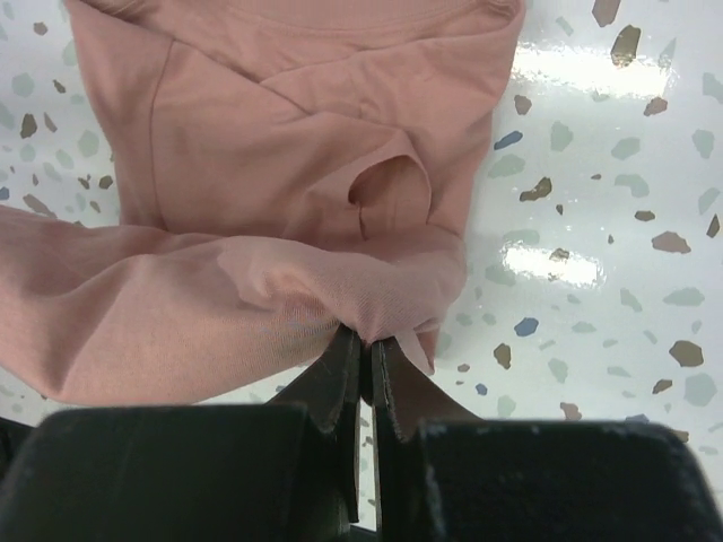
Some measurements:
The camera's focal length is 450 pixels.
Please give distance of point (639, 374) from point (504, 218).
A. 74mm B. 135mm C. 245mm D. 41mm
B
Work out how far point (504, 218) is from the camera's viewpoint.
A. 161mm B. 266mm
B
Which has the larger depth value, point (375, 185) or point (501, 442)?
A. point (501, 442) B. point (375, 185)
B
Give the depth of point (310, 308) relative to the camera.
A. 138mm B. 617mm C. 1305mm D. 292mm
A
Compare the depth of point (660, 86) and point (639, 374). Which is farther?
A. point (660, 86) B. point (639, 374)
B
